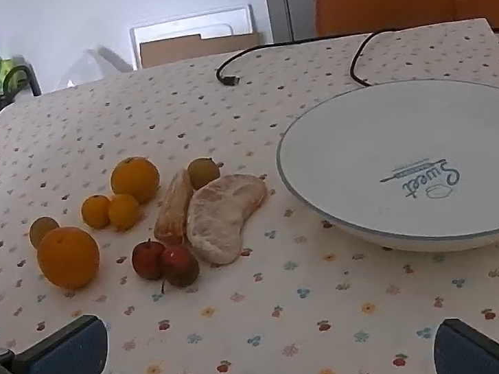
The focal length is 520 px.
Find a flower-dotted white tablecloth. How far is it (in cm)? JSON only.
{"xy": [322, 350], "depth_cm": 25.6}
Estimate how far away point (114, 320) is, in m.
0.297
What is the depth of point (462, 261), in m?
0.289
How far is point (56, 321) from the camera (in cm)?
30.5
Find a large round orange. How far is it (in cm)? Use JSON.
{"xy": [68, 257], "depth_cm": 31.4}
